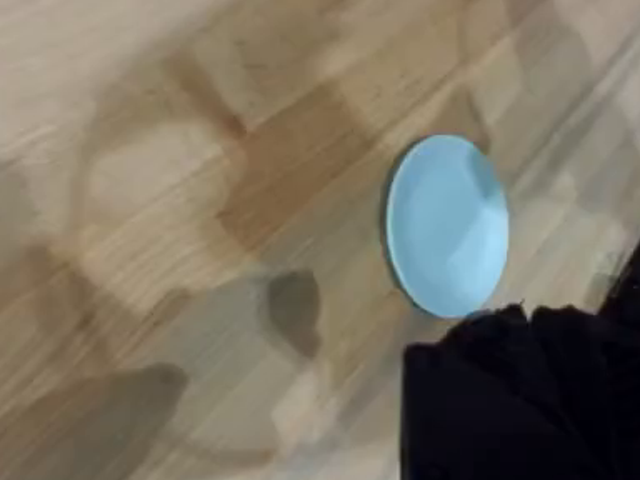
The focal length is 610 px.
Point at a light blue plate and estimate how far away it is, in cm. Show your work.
Position in the image: (447, 207)
Edge pixels: (447, 135), (447, 317)
Size in the image = 317 − 135 = 182 px
True size ≈ 11.4 cm
Distance = focal length × true size ÷ size in the image = 610 × 11.4 ÷ 182 = 38.2 cm
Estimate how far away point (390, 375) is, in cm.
35.6
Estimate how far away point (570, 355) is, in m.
0.17
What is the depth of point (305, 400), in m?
0.31
